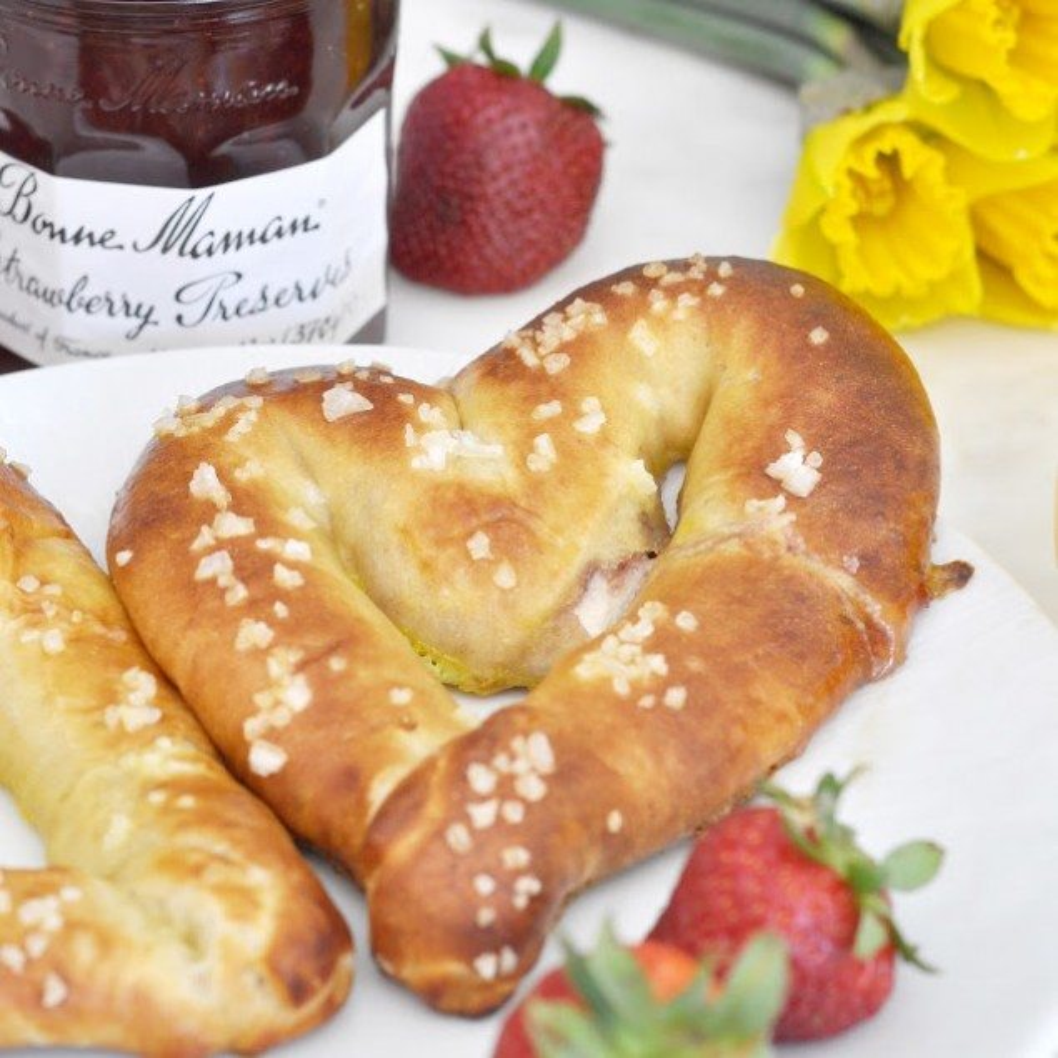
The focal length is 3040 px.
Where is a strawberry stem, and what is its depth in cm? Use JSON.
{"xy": [855, 862], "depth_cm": 37.7}
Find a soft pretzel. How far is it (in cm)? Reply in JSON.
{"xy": [535, 583], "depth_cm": 44.0}
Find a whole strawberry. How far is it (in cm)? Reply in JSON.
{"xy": [800, 903], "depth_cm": 37.6}
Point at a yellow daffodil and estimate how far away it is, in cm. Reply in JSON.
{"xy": [882, 219], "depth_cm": 58.2}
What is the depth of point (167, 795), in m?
0.402
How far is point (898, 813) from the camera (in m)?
0.425
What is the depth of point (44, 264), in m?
0.509
